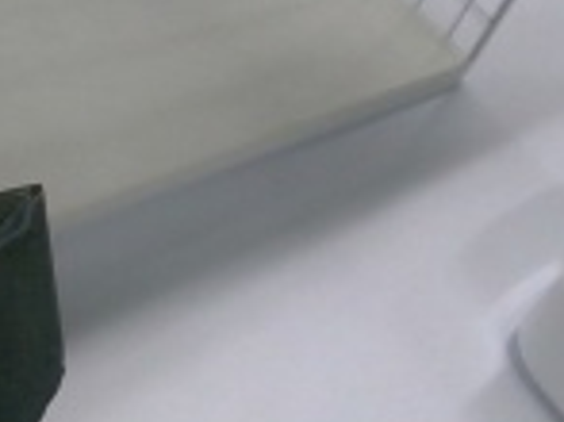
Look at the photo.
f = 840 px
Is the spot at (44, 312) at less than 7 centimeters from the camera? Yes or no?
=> no
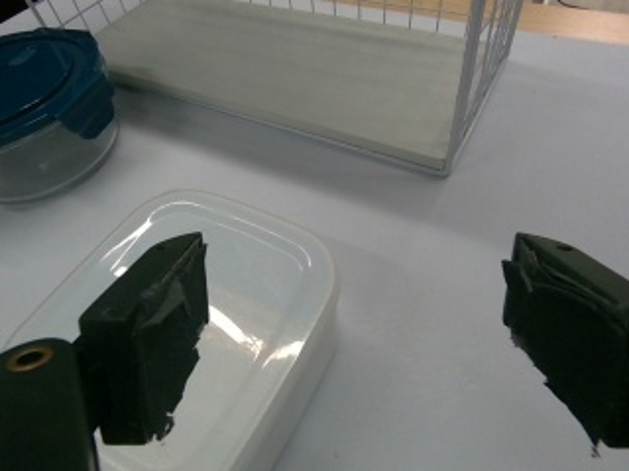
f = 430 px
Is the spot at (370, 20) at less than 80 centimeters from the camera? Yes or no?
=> yes
